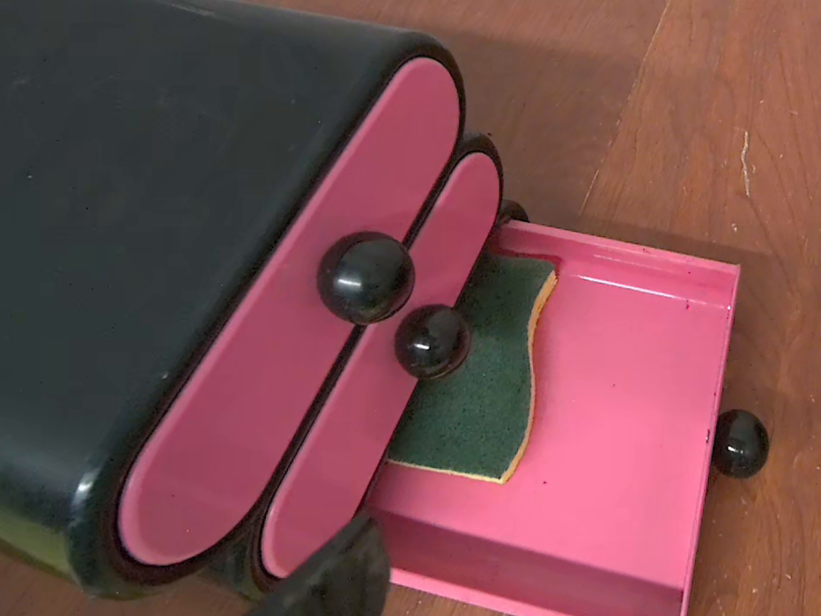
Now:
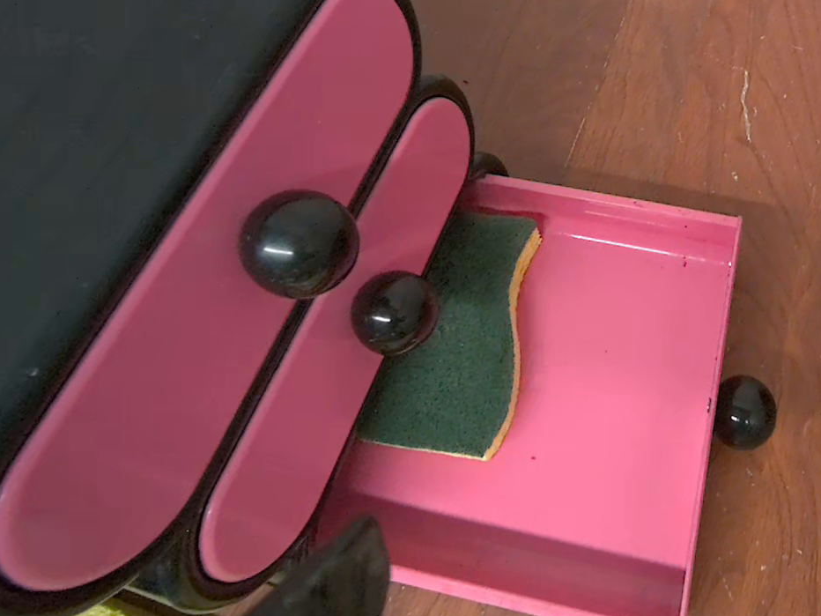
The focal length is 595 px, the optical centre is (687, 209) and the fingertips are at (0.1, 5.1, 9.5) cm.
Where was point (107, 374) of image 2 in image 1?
[213, 382]
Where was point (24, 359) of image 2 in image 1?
[158, 365]
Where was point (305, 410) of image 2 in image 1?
[349, 427]
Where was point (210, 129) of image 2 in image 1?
[303, 179]
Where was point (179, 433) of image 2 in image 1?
[255, 438]
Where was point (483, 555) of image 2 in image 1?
[497, 569]
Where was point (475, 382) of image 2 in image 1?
[495, 409]
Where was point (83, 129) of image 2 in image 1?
[198, 176]
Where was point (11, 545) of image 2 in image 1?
[133, 522]
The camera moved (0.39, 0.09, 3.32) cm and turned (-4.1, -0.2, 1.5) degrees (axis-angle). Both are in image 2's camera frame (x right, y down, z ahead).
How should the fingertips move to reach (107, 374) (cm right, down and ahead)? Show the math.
In image 1: (213, 382)
Lens distortion: small
Without the rotation = (213, 382) rotated by (4.1, 0.2, -1.5) degrees = (229, 348)
Parallax in x = 229 - 107 = 122 px
Pixels from centre = 229 - 687 = -458 px
Depth = (focal length * move right - pixels from centre * move ahead) / parallax = (595 * 0.39 - (-458) * 3.32) / 122 = (232.05 - (-1520.56)) / 122 = 1752.61 / 122 = 14.4 cm
Right of the camera ≈ -14.1 cm
Down from the camera ≈ 3.7 cm
Offset = (right, down, depth) - fingertips = (-14.1, 3.7, 14.4) - (0.1, 5.1, 9.5) = (-14.2, -1.4, 4.9) cm
Would closing now pinch that exact spot? no
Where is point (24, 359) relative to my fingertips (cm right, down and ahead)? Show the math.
In image 1: (158, 365)
Lens distortion: small
Without the rotation = (158, 365) rotated by (4.1, 0.2, -1.5) degrees = (174, 333)
Parallax in x = 174 - 24 = 150 px
Pixels from centre = 174 - 687 = -513 px
Depth = (focal length * move right - pixels from centre * move ahead) / parallax = (595 * 0.39 - (-513) * 3.32) / 150 = (232.05 - (-1703.16)) / 150 = 1935.21 / 150 = 12.9 cm
Right of the camera ≈ -14.4 cm
Down from the camera ≈ 3.1 cm
Offset = (right, down, depth) - fingertips = (-14.4, 3.1, 12.9) - (0.1, 5.1, 9.5) = (-14.5, -2.0, 3.4) cm
Would closing now pinch that exact spot? no
